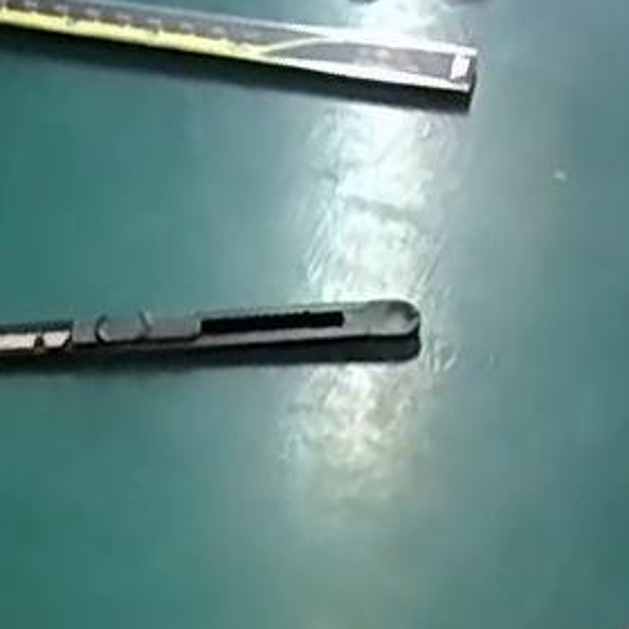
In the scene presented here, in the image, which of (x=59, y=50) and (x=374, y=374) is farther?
(x=59, y=50)

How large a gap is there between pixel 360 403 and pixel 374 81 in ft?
0.353

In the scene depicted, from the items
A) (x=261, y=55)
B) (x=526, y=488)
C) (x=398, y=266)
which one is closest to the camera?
(x=526, y=488)

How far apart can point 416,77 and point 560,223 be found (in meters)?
0.063

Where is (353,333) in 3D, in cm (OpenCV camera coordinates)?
(1.0, 0.5, 34.7)

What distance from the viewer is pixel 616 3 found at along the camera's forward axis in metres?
0.423

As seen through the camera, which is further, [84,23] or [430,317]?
[84,23]

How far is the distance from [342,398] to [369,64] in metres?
0.111

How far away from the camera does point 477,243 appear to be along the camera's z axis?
0.366m

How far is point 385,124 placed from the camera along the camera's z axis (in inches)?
15.49

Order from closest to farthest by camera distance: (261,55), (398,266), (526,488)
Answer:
(526,488) < (398,266) < (261,55)

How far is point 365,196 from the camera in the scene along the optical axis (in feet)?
1.251

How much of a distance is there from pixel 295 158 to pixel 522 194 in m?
0.064

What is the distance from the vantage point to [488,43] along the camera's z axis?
0.414 meters

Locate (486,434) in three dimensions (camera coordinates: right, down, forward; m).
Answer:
(0.040, 0.028, 0.327)

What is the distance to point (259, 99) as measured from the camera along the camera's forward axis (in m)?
0.401

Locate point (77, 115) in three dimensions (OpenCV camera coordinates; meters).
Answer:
(-0.069, -0.058, 0.402)

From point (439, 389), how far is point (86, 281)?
98 millimetres

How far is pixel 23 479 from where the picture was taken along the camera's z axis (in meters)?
0.337

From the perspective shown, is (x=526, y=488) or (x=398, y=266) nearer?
(x=526, y=488)

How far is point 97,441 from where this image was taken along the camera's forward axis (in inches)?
13.34

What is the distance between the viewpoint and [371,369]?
13.51 inches
